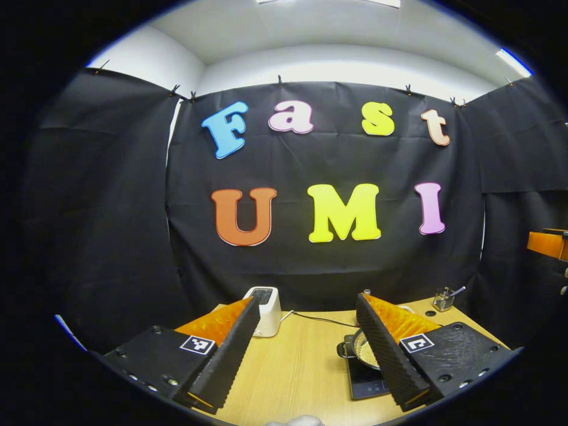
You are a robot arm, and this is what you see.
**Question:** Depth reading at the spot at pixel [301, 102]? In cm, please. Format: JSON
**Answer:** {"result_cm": 65.4}

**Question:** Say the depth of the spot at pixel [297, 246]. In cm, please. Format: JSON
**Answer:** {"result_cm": 67.7}

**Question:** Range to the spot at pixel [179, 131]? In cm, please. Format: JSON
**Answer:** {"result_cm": 71.0}

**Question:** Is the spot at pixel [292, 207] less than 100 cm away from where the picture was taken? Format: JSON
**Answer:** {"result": true}

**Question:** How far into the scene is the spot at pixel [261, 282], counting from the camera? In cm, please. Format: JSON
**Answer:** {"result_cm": 69.3}

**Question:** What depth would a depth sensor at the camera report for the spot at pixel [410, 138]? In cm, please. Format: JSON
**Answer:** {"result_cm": 60.6}

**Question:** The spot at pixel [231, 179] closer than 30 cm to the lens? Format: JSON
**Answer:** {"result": false}

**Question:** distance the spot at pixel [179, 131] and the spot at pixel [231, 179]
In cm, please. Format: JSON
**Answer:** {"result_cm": 39.9}

